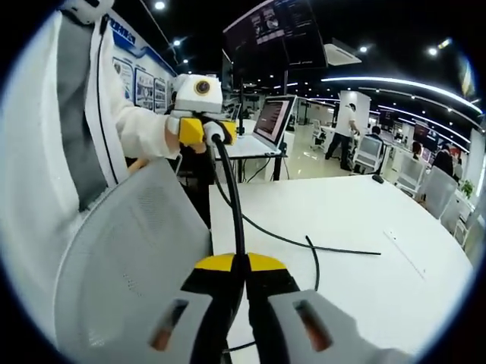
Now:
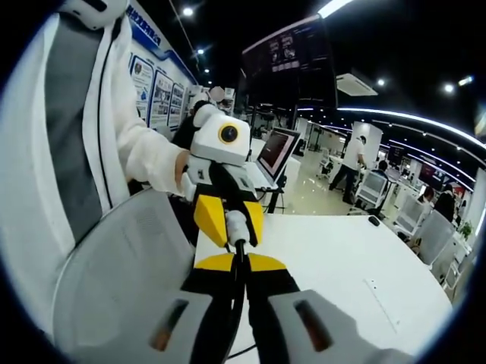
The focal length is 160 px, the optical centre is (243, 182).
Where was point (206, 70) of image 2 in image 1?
[185, 61]
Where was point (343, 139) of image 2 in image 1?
[332, 110]
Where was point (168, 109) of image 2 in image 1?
[153, 104]
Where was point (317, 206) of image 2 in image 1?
[316, 177]
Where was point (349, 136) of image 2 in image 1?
[338, 106]
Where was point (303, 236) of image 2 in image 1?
[314, 199]
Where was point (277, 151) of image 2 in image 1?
[273, 118]
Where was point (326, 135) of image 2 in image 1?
[313, 108]
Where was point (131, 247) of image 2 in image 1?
[142, 228]
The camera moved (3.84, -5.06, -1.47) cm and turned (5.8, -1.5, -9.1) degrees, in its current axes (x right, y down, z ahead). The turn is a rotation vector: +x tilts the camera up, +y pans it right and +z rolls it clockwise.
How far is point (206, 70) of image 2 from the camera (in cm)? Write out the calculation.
Same point in image 1: (185, 61)
Lens distortion: too large to triangulate
Depth ≈ 357.8 cm
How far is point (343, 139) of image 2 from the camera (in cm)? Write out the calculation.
Same point in image 1: (332, 110)
Lens distortion: too large to triangulate
Depth ≈ 480.6 cm
